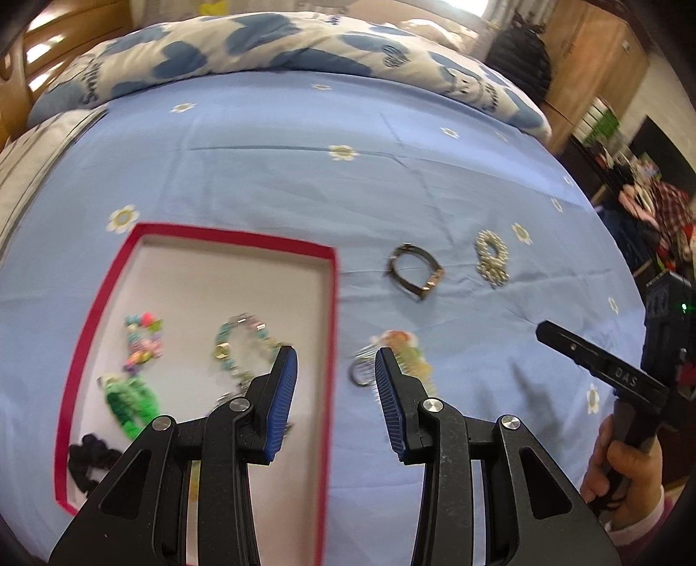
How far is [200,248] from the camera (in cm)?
24.2

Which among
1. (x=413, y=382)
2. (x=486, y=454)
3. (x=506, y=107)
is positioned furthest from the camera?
(x=506, y=107)

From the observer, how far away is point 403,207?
0.331 meters

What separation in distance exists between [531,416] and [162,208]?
1.570ft

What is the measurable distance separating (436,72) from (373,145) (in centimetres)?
53.8

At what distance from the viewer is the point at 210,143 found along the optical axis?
1.086ft

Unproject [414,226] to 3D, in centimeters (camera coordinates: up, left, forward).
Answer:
(7.5, -9.7, 31.8)

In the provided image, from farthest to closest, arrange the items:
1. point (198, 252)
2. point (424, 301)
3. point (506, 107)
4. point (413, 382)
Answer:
point (506, 107) → point (424, 301) → point (198, 252) → point (413, 382)

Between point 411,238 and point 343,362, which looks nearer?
point 343,362

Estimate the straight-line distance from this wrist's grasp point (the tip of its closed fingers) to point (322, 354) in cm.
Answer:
8.4

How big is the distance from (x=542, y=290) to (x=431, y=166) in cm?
27.2

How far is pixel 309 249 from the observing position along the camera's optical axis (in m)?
0.249

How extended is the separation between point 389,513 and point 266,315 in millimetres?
194

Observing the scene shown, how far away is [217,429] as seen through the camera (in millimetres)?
64

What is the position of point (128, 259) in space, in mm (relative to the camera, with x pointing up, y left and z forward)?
(27, 208, 211)

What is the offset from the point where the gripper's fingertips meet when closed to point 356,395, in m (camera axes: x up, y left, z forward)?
(-0.052, -0.016, 0.070)

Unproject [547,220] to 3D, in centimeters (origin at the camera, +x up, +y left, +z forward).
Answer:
(14.2, -45.6, 43.5)

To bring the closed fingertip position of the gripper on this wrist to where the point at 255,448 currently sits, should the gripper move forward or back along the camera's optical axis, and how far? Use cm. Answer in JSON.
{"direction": "back", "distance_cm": 6.7}

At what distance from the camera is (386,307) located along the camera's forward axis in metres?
0.253

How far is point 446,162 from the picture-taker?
0.431 m

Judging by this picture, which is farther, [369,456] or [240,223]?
[240,223]

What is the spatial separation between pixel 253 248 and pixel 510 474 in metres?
0.252

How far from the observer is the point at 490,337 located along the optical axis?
0.257 m

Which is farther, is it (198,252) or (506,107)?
(506,107)

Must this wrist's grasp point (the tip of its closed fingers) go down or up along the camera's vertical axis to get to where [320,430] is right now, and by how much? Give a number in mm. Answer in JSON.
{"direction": "down", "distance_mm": 68}

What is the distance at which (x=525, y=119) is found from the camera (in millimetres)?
724

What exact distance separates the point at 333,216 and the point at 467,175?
0.995 ft
